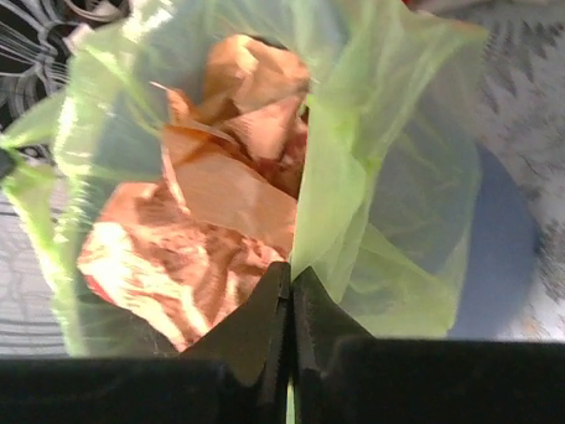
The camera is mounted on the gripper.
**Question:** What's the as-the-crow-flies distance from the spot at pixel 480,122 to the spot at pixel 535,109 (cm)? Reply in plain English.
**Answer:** The estimated distance from the spot at pixel 535,109 to the spot at pixel 480,122 is 4.8 cm.

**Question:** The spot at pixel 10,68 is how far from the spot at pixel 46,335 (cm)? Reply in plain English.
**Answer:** In the real scene, the spot at pixel 46,335 and the spot at pixel 10,68 are separated by 44.6 cm, point to point.

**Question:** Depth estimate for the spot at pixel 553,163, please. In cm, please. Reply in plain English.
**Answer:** Relative to the camera, the spot at pixel 553,163 sits at a depth of 38.0 cm.

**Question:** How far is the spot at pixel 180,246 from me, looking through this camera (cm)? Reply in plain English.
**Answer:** Looking through the camera, the spot at pixel 180,246 is about 25.0 cm away.

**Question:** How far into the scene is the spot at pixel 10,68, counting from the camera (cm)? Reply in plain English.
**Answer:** In camera coordinates, the spot at pixel 10,68 has a depth of 76.2 cm.

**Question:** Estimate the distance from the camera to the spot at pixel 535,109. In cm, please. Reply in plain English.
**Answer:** The spot at pixel 535,109 lies at roughly 39.9 cm from the camera.

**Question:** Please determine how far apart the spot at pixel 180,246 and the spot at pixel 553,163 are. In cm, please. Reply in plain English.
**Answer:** Taking depth into account, the spot at pixel 180,246 and the spot at pixel 553,163 are 30.4 cm apart.

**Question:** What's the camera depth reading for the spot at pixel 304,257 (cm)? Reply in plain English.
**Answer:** The z-distance from the camera to the spot at pixel 304,257 is 13.8 cm.

